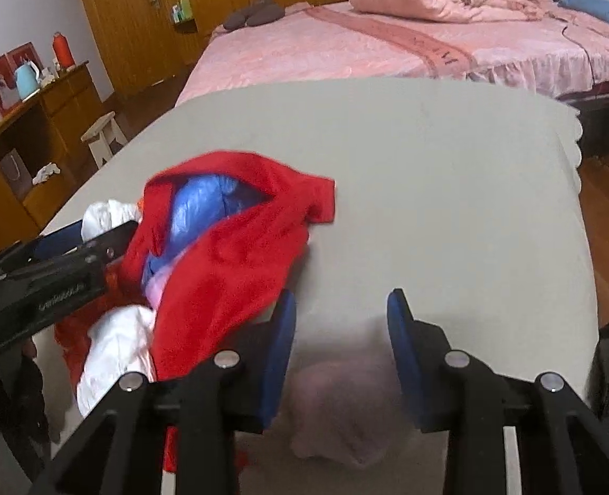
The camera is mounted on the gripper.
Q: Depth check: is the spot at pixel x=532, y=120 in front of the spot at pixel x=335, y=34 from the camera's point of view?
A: Yes.
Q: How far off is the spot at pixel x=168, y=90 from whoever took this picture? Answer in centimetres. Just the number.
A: 273.5
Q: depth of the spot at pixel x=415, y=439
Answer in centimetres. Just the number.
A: 11.7
